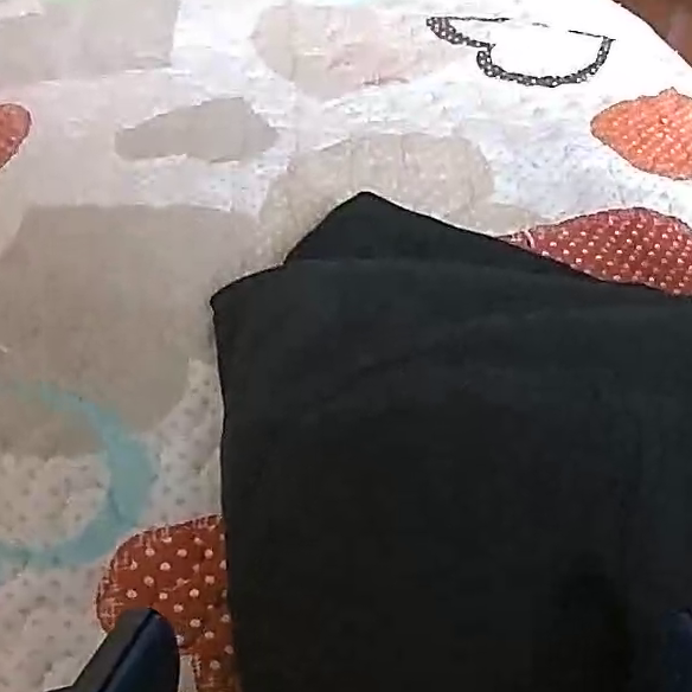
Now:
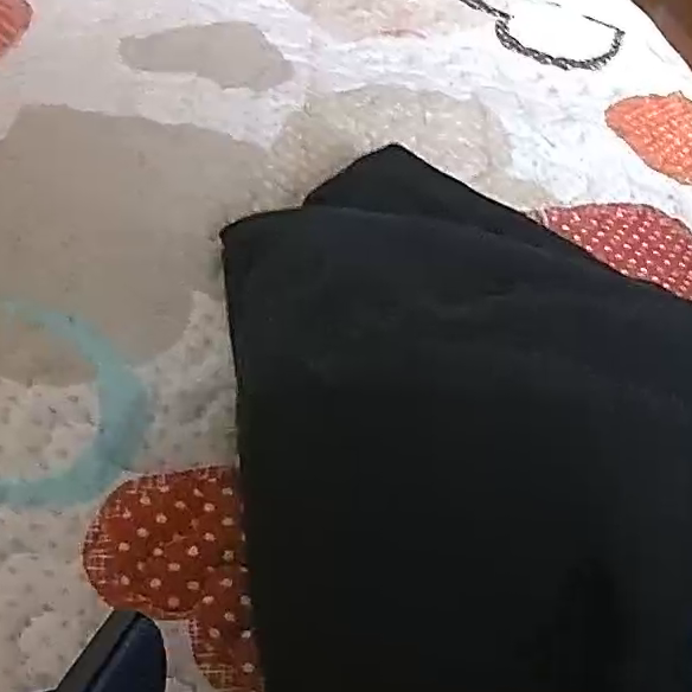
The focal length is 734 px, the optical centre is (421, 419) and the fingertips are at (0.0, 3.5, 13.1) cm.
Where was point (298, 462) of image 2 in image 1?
[278, 503]
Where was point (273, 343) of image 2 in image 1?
[258, 396]
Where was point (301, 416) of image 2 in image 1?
[283, 460]
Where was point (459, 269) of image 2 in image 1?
[435, 302]
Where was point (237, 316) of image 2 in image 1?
[226, 377]
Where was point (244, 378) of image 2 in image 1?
[231, 432]
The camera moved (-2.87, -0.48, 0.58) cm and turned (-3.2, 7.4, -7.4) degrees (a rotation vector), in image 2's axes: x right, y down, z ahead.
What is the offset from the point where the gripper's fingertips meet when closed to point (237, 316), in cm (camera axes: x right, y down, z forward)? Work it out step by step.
Match in image 1: (226, 377)
Lens distortion: small
With the camera's turn undone = (226, 377) rotated by (3.2, -7.4, 7.4) degrees = (129, 301)
Shift in x = 129 − 237 = -108 px
Pixels from centre = 129 − 421 = -292 px
Depth = (focal length × move right − pixels from centre × move ahead) ÷ shift = (734 × (-2.87) − (-292) × 0.58) ÷ (-108) = (-2106.58 − (-169.36)) ÷ (-108) = -1937.22 ÷ (-108) = 17.9 cm
Right of the camera ≈ -4.7 cm
Down from the camera ≈ -2.6 cm
Offset = (right, down, depth) − fingertips = (-4.7, -2.6, 17.9) − (0.0, 3.5, 13.1) = (-4.7, -6.1, 4.8) cm
Is that point where the fingertips would close? no
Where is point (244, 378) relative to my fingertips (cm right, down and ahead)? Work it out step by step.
Match in image 1: (231, 432)
Lens distortion: small
With the camera's turn undone = (231, 432) rotated by (3.2, -7.4, 7.4) degrees = (128, 359)
Shift in x = 128 − 244 = -116 px
Pixels from centre = 128 − 421 = -293 px
Depth = (focal length × move right − pixels from centre × move ahead) ÷ shift = (734 × (-2.87) − (-293) × 0.58) ÷ (-116) = (-2106.58 − (-169.94)) ÷ (-116) = -1936.64 ÷ (-116) = 16.7 cm
Right of the camera = (x − centre x) × depth ÷ focal length = (244 − 421) × 16.7 ÷ 734 = -4.0 cm
Down from the camera = (y − centre y) × depth ÷ focal length = (378 − 419) × 16.7 ÷ 734 = -0.9 cm
Offset = (right, down, depth) − fingertips = (-4.0, -0.9, 16.7) − (0.0, 3.5, 13.1) = (-4.0, -4.4, 3.6) cm
Is that point where the fingertips would close? no
